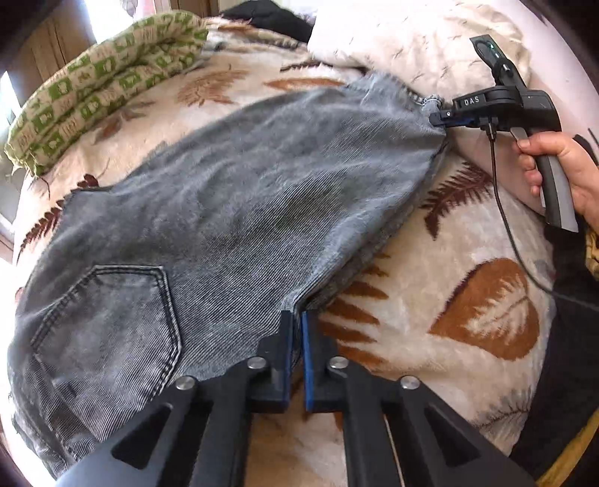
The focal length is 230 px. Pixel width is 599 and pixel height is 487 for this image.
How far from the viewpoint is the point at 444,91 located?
0.209m

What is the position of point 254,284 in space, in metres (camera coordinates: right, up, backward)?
(-0.023, -0.015, -0.126)

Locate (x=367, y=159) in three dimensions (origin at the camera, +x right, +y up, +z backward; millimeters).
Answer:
(60, 83, -175)

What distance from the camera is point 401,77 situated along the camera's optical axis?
23.5 cm

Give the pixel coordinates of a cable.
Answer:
(510, 234)

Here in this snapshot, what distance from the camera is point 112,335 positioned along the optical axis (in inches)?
4.10

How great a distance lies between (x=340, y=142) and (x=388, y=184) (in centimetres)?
5.7

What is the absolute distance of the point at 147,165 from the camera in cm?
16.5

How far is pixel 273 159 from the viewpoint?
0.167m

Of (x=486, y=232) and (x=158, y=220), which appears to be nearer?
(x=158, y=220)

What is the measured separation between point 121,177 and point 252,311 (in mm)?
220

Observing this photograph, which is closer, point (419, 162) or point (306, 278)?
point (306, 278)

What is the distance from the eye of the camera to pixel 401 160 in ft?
0.592

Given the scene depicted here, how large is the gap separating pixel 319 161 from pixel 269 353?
0.141 meters

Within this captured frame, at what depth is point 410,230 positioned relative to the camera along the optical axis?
173 millimetres

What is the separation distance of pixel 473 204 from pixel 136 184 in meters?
0.333

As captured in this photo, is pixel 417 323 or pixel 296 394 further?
pixel 417 323

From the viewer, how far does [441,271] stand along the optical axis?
0.519 feet

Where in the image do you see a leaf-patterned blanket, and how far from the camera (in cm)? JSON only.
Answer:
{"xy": [467, 299], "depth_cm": 14.7}

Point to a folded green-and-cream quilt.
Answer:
(93, 93)
